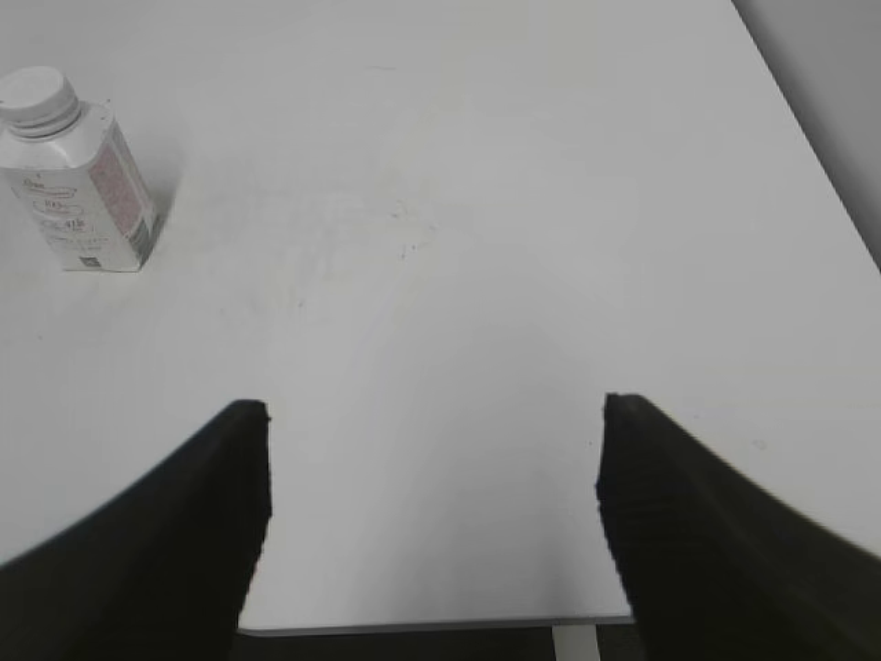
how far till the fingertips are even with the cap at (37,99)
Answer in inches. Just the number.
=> 10.9
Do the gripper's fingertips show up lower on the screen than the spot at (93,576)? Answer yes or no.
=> No.
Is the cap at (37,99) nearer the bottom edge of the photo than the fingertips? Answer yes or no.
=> No.
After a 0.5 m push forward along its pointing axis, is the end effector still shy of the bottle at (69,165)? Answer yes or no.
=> No.
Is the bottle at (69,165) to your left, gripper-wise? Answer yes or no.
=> Yes.
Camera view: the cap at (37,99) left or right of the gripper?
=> left
